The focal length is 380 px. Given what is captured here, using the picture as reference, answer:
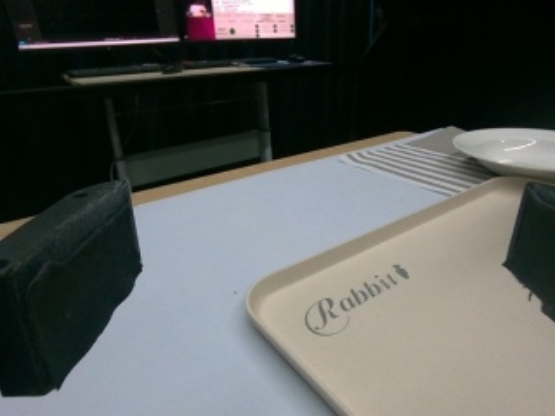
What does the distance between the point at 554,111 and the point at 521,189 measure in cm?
49.3

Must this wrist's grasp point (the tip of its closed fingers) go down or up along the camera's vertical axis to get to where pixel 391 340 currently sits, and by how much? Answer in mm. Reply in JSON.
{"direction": "down", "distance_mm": 80}

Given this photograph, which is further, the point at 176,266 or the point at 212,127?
the point at 212,127

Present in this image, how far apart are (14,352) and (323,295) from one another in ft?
0.741

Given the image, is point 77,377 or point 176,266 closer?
point 77,377

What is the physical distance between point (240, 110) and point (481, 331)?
188.2cm

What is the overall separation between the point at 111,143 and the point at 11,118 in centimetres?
35.7

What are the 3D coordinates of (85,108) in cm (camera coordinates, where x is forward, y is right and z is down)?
(159.4, -79.2, -41.3)

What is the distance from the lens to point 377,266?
1.003 ft

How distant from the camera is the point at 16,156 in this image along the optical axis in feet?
5.014

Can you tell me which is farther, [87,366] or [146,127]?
[146,127]

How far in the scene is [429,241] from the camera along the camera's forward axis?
1.098 feet

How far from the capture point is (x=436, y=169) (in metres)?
0.522

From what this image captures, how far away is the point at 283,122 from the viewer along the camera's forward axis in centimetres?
207.6

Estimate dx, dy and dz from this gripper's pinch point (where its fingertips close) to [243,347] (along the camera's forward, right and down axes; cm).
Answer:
(12.8, -3.7, 8.6)

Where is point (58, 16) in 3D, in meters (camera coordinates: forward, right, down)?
(1.372, -0.779, -0.682)

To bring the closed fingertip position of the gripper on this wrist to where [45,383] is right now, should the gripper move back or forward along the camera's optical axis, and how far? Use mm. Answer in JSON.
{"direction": "back", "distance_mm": 41}

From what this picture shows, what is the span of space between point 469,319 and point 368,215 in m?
0.175

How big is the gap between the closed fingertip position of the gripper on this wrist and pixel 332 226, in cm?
27.7

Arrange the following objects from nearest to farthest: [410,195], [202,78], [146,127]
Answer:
[410,195] < [202,78] < [146,127]

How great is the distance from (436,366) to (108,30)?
160.9 centimetres

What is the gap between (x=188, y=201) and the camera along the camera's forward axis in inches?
18.22

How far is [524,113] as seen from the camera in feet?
2.719

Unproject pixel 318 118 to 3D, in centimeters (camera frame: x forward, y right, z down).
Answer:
(215.9, 23.6, -51.4)

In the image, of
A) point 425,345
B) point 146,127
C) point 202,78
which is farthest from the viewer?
point 146,127

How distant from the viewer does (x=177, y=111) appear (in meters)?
1.859

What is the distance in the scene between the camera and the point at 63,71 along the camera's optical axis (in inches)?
59.56
